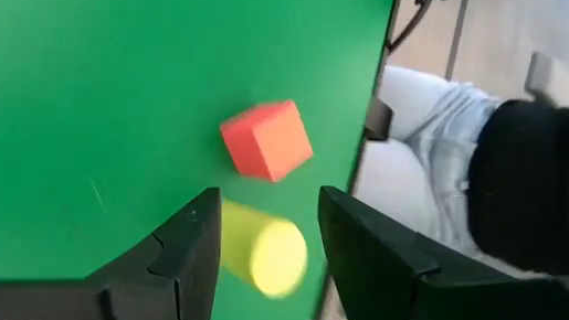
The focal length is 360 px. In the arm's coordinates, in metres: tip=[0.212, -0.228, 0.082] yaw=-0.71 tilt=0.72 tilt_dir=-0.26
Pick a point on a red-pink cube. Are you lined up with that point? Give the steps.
Red-pink cube: pixel (266, 140)
Going straight down, the gripper lands at: (154, 173)
Error right in the picture ≈ 0.042 m
Error up in the picture ≈ 0.016 m
Picture right, in the arm's axes = (cos(yaw), sin(yaw)) = (cos(-0.71), sin(-0.71)) = (0.758, -0.652)
Picture up, in the arm's axes = (-sin(yaw), cos(yaw)) = (0.652, 0.758)
Move = error right * picture right + error up * picture up = 0.042 * (0.758, -0.652) + 0.016 * (0.652, 0.758) = (0.042, -0.015) m
New position = tip + move = (0.212, -0.228) + (0.042, -0.015) = (0.254, -0.243) m
Length of the move = sqrt(0.042^2 + (-0.015)^2) = 0.045 m
Lined up (within 0.02 m)? 0.045 >= 0.02, so no
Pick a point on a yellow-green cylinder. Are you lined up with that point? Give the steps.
Yellow-green cylinder: pixel (261, 252)
Going straight down, the gripper lands at: (154, 173)
Error right in the picture ≈ 0.014 m
Error up in the picture ≈ -0.024 m
Picture right, in the arm's axes = (cos(yaw), sin(yaw)) = (cos(-0.71), sin(-0.71)) = (0.758, -0.652)
Picture up, in the arm's axes = (-sin(yaw), cos(yaw)) = (0.652, 0.758)
Move = error right * picture right + error up * picture up = 0.014 * (0.758, -0.652) + (-0.024) * (0.652, 0.758) = (-0.005, -0.027) m
New position = tip + move = (0.212, -0.228) + (-0.005, -0.027) = (0.207, -0.255) m
Length of the move = sqrt((-0.005)^2 + (-0.027)^2) = 0.027 m
Lined up (within 0.02 m)? 0.027 >= 0.02, so no
